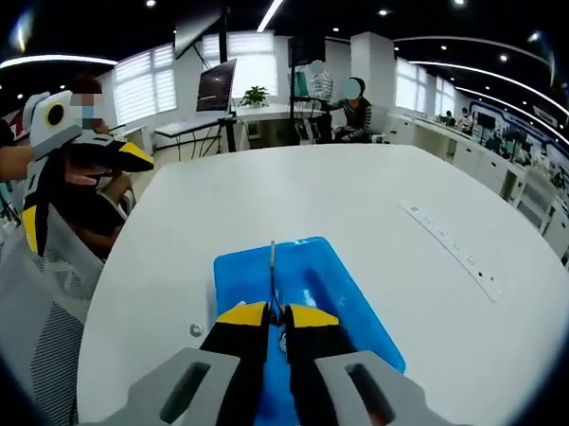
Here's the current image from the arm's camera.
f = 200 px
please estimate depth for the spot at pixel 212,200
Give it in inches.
about 16 in
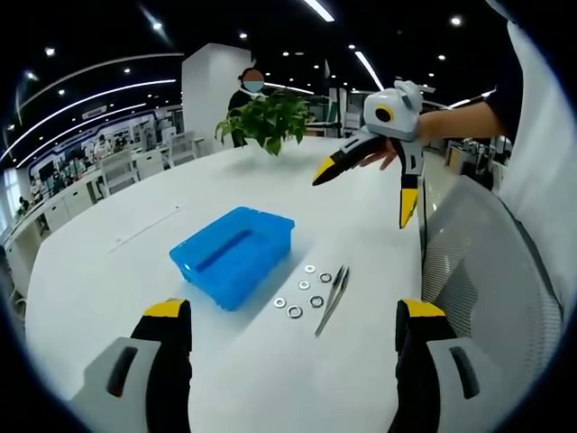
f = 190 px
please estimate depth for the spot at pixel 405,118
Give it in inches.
about 7 in
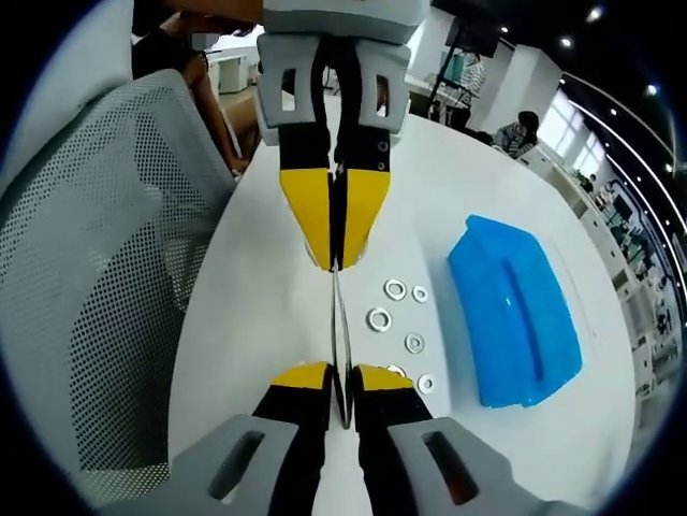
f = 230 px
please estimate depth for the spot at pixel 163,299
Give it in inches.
about 6 in
